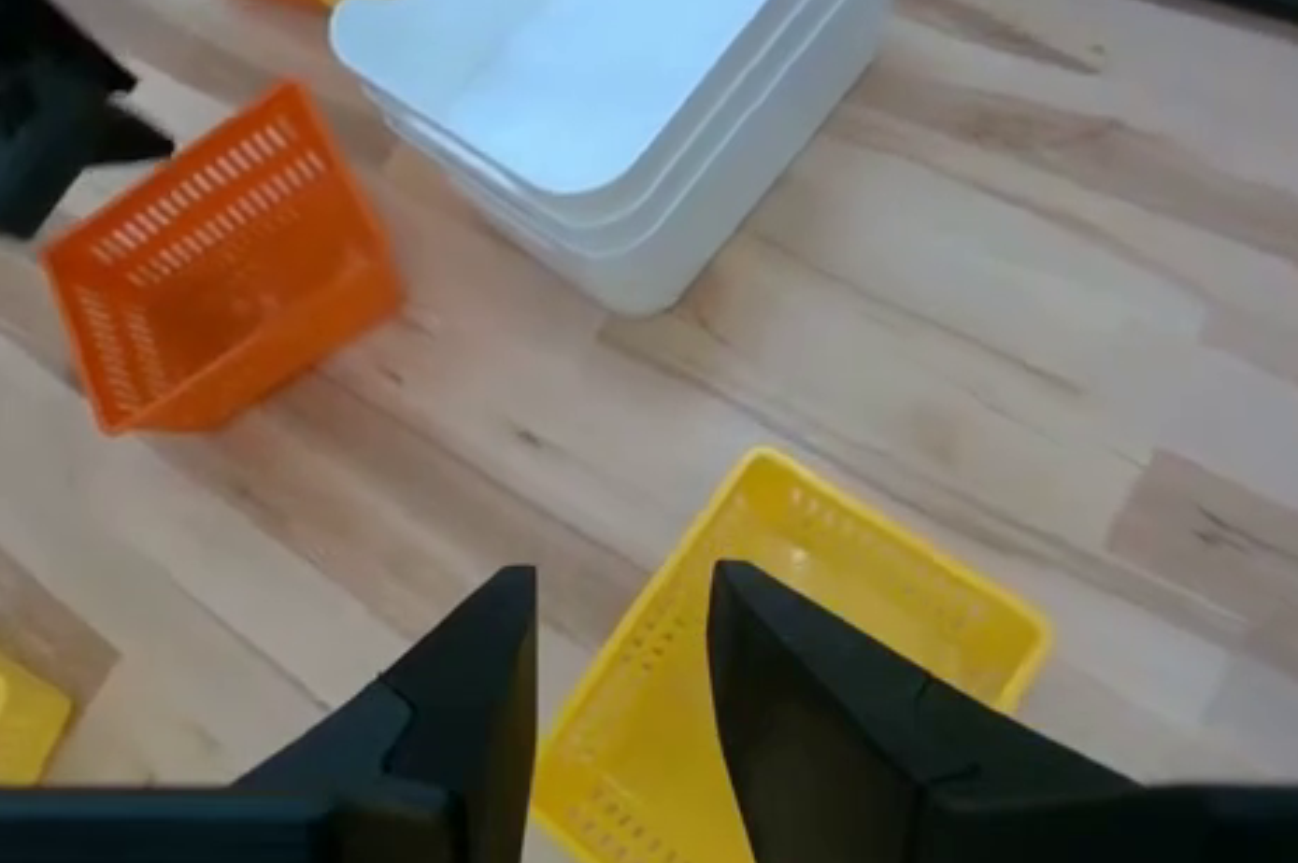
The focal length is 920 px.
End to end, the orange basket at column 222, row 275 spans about 16.0 cm.
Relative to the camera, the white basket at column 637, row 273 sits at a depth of 37.0 cm.
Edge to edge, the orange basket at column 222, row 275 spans 10.9 cm.
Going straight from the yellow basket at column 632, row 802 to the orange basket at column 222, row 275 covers 32.4 cm.
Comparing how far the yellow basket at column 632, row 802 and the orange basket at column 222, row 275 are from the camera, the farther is the orange basket.
